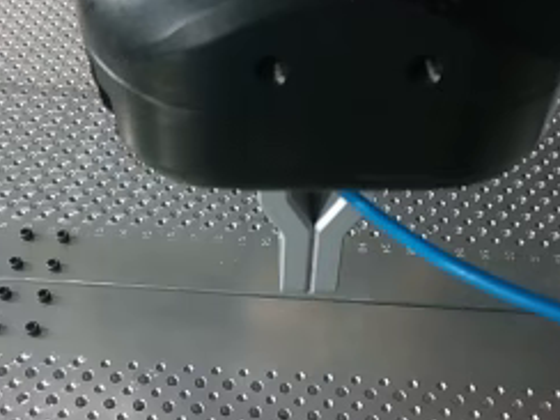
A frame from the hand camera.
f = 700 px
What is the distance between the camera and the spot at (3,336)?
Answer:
50.4 centimeters or so.
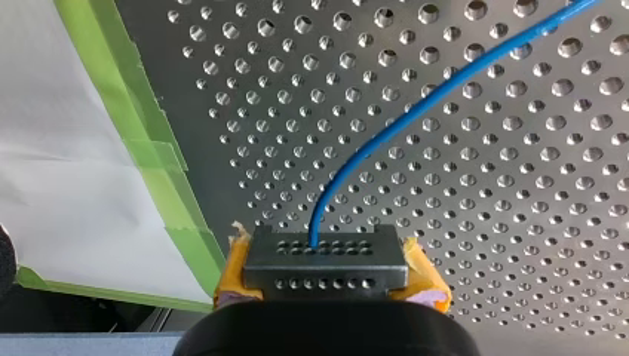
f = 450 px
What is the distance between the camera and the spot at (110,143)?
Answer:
32.5 centimeters or so.
